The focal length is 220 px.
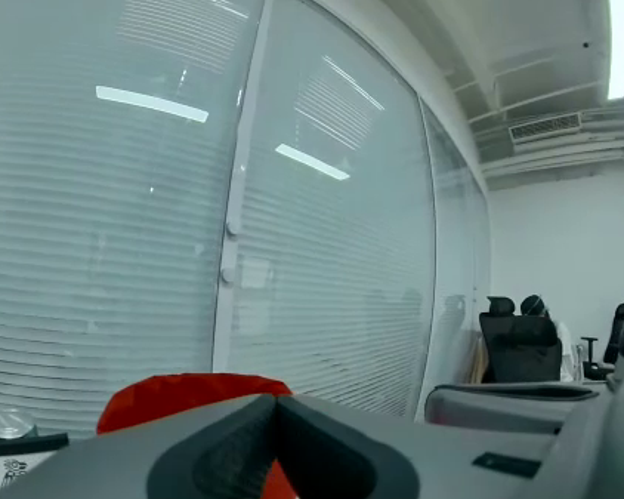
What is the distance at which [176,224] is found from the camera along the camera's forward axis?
0.362 m

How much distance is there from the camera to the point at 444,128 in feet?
5.330

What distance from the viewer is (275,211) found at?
0.508 meters

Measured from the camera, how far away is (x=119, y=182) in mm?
299

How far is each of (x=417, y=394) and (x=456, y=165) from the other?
1.707 metres

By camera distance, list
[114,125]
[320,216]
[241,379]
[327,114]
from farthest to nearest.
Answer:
1. [327,114]
2. [320,216]
3. [114,125]
4. [241,379]

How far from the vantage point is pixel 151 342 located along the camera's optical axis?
30.4 centimetres

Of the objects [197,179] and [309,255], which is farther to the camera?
[309,255]

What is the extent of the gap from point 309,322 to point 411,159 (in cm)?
95.0

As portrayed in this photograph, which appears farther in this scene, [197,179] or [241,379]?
[197,179]

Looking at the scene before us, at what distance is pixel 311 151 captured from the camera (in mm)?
605

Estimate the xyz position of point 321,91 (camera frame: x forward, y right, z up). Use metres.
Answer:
(0.676, 0.046, 0.517)

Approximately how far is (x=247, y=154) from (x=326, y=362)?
1.843 ft

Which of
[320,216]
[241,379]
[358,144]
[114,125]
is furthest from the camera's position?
[358,144]

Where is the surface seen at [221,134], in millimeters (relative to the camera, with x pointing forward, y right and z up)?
(440, -187, 257)

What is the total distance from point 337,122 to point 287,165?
11.74 inches

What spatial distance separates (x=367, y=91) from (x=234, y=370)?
111.5cm

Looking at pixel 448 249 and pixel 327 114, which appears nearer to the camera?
pixel 327 114

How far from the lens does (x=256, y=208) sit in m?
0.475

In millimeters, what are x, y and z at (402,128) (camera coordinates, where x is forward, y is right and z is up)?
(1049, 456, 599)

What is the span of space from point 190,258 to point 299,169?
35.3cm

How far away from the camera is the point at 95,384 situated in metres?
0.223

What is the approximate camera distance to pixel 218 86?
445mm
